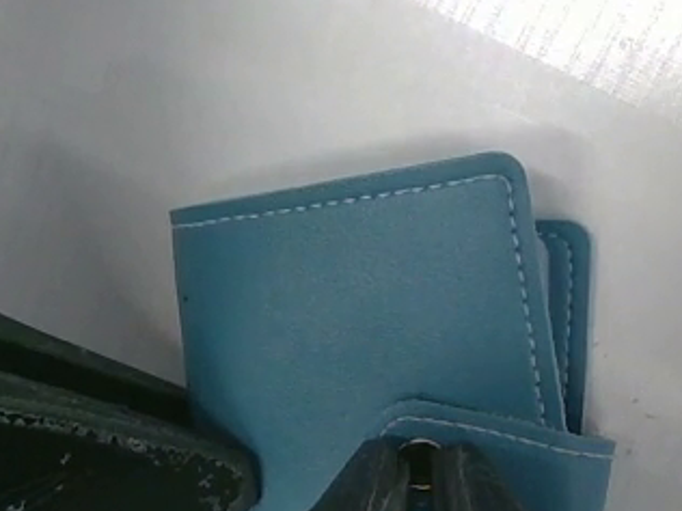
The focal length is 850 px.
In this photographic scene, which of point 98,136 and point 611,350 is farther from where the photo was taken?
point 98,136

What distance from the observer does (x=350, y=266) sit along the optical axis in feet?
0.48

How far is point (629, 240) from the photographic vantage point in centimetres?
14.4

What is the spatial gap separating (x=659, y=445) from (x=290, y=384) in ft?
0.23

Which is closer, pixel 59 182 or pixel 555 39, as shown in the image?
pixel 555 39

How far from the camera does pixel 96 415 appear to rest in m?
0.14

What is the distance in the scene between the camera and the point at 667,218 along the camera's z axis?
0.462 ft

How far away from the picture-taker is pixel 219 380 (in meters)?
0.16

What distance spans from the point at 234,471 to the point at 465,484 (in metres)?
0.06

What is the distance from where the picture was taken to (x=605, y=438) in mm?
150

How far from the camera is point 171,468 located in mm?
147

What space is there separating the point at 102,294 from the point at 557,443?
0.10 m

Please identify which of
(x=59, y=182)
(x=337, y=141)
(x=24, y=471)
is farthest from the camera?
(x=59, y=182)

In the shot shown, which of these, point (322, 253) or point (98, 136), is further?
point (98, 136)

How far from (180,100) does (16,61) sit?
36 millimetres

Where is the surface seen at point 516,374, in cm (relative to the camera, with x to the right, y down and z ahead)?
(3.0, 2.0, 14.0)

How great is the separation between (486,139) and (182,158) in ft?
0.19

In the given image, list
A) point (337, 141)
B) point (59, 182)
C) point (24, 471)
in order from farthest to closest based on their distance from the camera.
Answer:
1. point (59, 182)
2. point (337, 141)
3. point (24, 471)

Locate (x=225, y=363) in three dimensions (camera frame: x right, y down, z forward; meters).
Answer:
(-0.021, 0.021, 0.159)

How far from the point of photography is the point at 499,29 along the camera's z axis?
146 mm

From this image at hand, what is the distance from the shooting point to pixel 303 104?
6.27 inches

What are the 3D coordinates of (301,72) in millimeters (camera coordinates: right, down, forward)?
(-7, -32, 158)

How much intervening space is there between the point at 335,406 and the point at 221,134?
56mm
